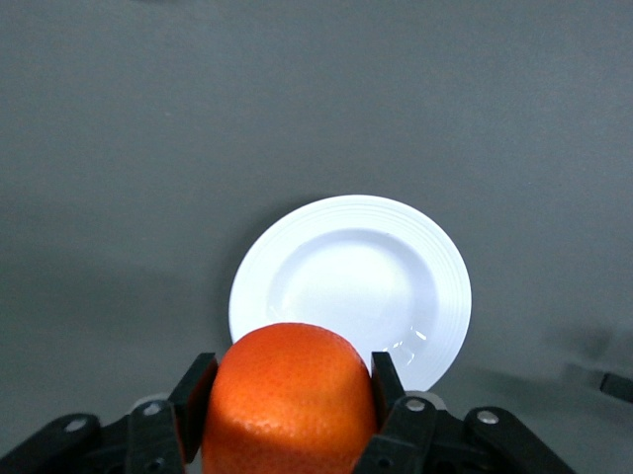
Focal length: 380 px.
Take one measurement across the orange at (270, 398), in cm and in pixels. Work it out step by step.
Physical span ≈ 5.5 cm
Edges: (210, 398), (372, 398)
Span in the image = 372 - 210 = 162 px
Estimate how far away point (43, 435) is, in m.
0.100
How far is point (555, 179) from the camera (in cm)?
36.7
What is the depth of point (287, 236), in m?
0.329
